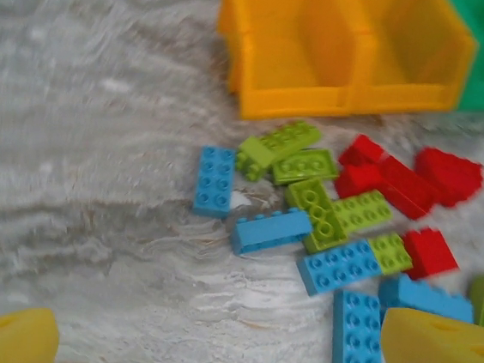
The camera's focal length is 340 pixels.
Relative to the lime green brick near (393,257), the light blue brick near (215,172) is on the left in the image.
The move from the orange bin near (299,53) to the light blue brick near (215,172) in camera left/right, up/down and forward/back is 10.3 cm left, 15.2 cm down and 10.0 cm back.
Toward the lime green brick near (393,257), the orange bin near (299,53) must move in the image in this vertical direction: down.
